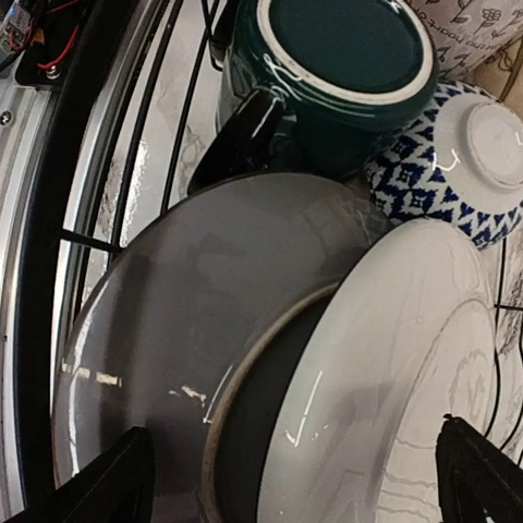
<question>If the grey plate @ (169, 335) were slid sideways to the farther side edge of the photo, which edge would it reach, right or left?</question>
<answer>right</answer>
<question>Suppose the blue patterned bowl @ (457, 168) moved straight down the image without any sideways drift. Would it end up in the left half of the frame?</question>
<answer>no</answer>
